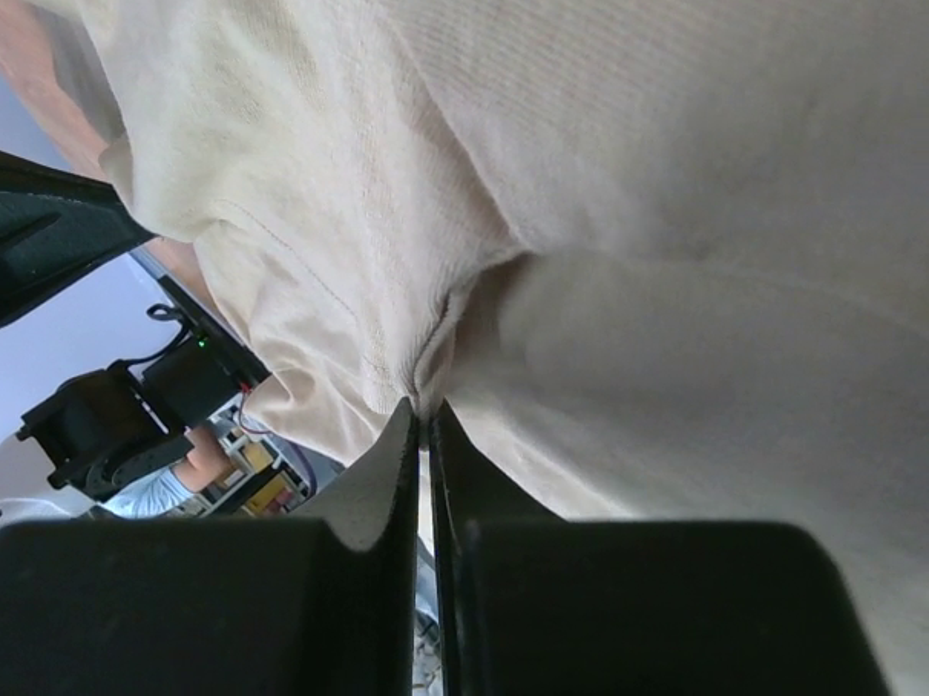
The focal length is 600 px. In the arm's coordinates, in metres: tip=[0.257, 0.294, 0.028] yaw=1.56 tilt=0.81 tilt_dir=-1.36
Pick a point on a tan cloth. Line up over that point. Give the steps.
Tan cloth: pixel (630, 181)
Spot straight below the gripper: (456, 380)
Offset right in the picture ≈ 0.021 m
Offset up in the picture ≈ 0.079 m
Picture right, in the arm's axes = (cos(yaw), sin(yaw)) = (cos(1.56), sin(1.56)) = (0.011, 1.000)
Picture up, in the arm's axes = (-sin(yaw), cos(yaw)) = (-1.000, 0.011)
Move = offset right * picture right + offset up * picture up = 0.021 * (0.011, 1.000) + 0.079 * (-1.000, 0.011) = (-0.079, 0.022) m
New position = tip + move = (0.257, 0.294) + (-0.079, 0.022) = (0.178, 0.316) m
Distance to move = sqrt((-0.079)^2 + 0.022^2) = 0.082 m
Lined up to begin with (within 0.02 m)? 0.082 >= 0.02, so no
